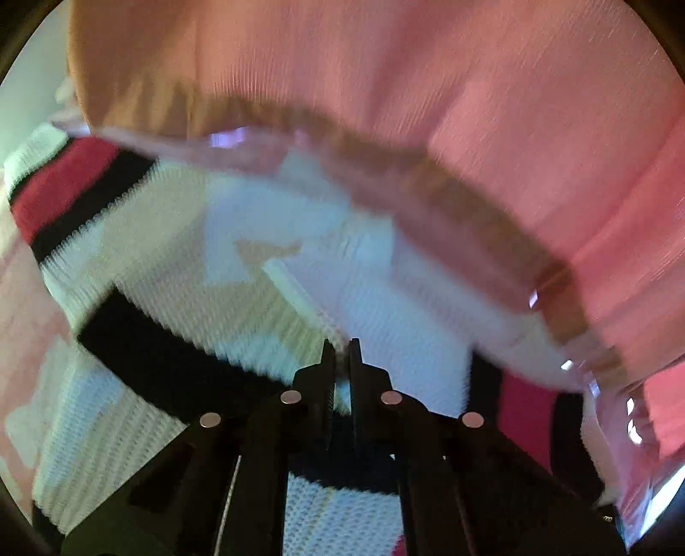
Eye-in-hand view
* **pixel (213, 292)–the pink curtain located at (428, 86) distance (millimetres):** 213
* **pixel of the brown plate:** No brown plate in view
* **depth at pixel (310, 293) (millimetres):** 175
